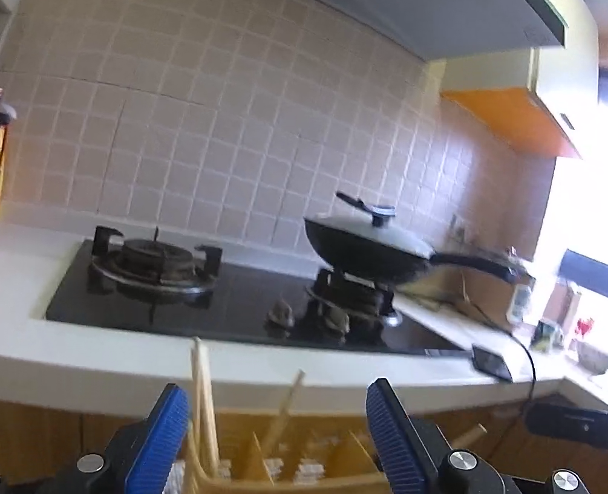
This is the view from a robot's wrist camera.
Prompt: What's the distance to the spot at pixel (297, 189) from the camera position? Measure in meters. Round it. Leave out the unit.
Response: 0.99

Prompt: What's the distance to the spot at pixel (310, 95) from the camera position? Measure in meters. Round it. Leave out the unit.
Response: 0.94

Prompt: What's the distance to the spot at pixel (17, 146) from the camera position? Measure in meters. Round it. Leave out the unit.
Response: 0.65

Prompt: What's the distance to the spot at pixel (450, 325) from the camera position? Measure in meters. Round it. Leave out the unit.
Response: 0.91

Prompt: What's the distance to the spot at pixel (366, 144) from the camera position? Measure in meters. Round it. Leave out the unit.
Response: 1.05

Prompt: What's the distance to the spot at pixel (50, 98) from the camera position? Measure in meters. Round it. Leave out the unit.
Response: 0.66

